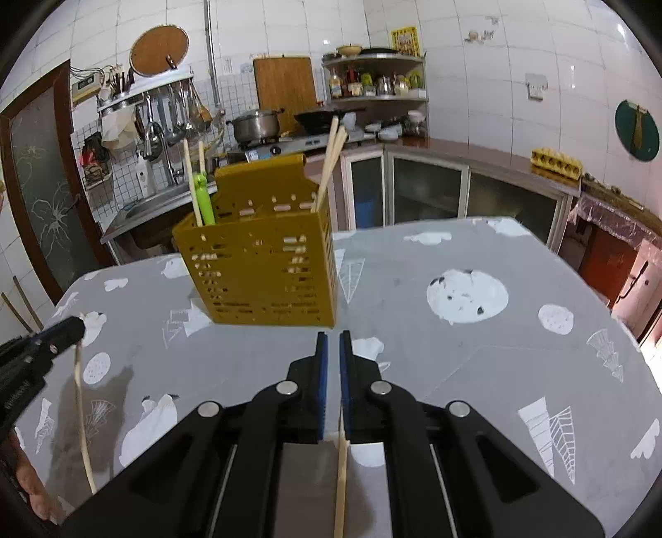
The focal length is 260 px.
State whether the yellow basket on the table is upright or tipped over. Upright
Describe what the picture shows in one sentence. A black gripper reaches over a grey patterned table holding a yellow plastic basket with sticks in it, in a white-tiled kitchen with a stove, pots, hanging utensils and glass-fronted cabinets.
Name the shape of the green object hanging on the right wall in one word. Round
Say whether the spot at (485, 322) is located less than 7 in from the camera that shot this. Return a boolean. False
